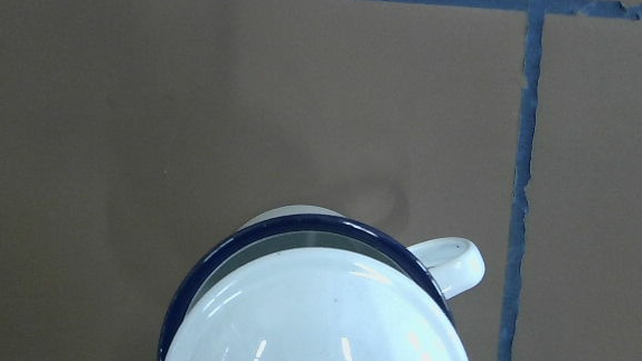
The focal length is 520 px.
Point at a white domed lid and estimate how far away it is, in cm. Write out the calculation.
Pixel: (304, 319)
Edges: (173, 339), (459, 339)
Span in the image = 459 - 173 = 286 px
Physical span ~ 9.1 cm
Depth = focal length * physical span / span in the image = 520 * 9.1 / 286 = 16.5 cm
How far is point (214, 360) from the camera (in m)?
0.157
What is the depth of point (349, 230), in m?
0.185
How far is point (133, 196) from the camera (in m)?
0.292
